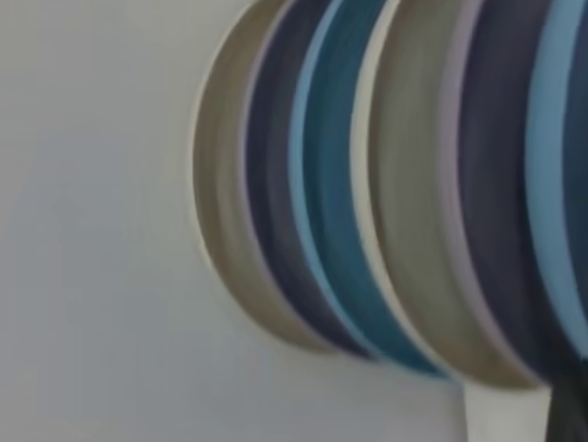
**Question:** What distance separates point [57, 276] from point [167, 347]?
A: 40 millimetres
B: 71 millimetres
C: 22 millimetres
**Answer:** B

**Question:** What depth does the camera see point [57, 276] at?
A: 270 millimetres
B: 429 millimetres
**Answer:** B

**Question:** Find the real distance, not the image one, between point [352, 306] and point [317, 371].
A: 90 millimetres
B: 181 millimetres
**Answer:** B

